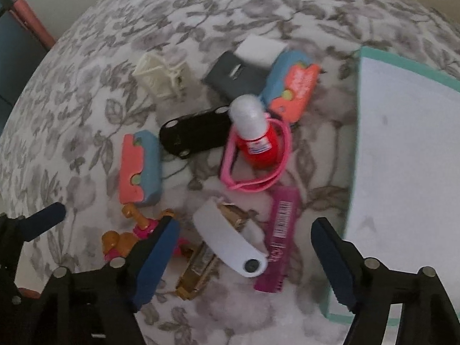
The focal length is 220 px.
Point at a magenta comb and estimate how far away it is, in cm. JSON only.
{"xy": [279, 241], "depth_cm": 14.7}
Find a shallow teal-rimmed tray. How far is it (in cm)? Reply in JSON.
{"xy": [427, 176], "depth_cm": 14.4}
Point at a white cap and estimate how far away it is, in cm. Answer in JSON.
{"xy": [247, 115], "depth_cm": 11.6}
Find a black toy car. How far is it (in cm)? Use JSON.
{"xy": [196, 131], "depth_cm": 17.5}
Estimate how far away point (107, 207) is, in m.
0.194
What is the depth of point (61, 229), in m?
0.196
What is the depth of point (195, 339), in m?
0.135
